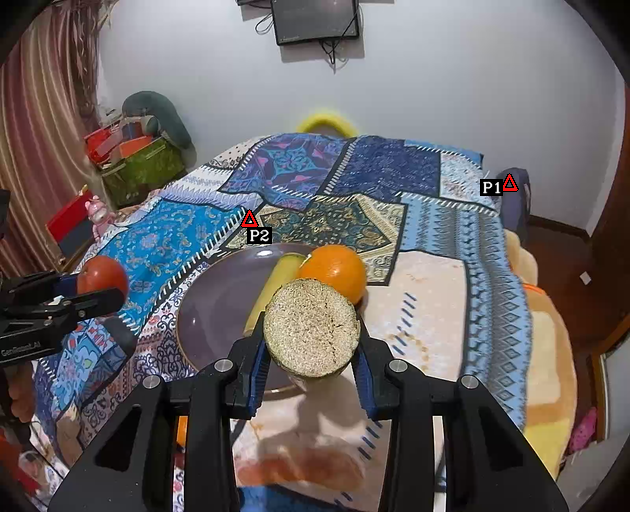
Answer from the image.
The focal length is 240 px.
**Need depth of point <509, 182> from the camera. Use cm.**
approx. 87.5 centimetres

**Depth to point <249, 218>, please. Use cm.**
approx. 38.9 centimetres

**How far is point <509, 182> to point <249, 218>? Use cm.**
approx. 127.4 centimetres

